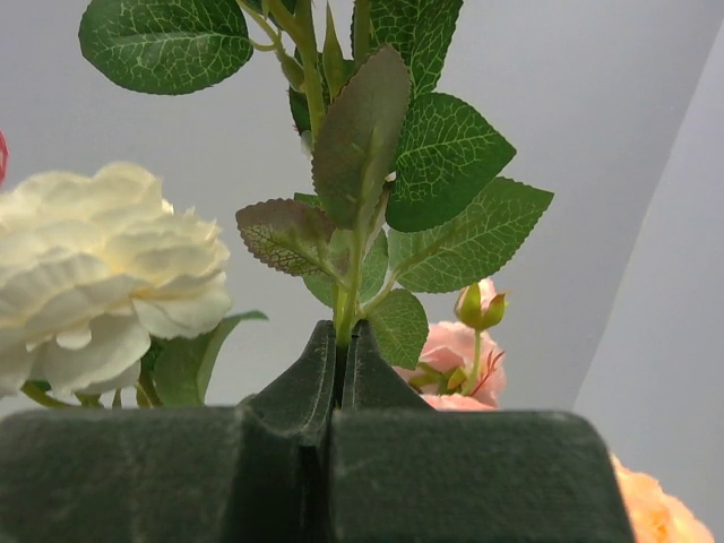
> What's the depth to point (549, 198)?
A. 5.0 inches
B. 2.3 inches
A
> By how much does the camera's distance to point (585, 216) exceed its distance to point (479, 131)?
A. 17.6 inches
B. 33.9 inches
A
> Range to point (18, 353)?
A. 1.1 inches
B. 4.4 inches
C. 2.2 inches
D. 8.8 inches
B
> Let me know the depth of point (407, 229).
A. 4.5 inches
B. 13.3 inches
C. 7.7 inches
A
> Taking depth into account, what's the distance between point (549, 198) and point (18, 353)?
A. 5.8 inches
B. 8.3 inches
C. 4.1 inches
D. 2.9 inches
A
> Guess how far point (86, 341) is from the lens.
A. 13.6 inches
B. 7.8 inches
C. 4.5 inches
C
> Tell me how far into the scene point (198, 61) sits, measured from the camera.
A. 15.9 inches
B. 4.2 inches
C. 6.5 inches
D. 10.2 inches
B
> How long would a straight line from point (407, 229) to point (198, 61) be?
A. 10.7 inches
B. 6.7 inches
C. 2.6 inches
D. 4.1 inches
C
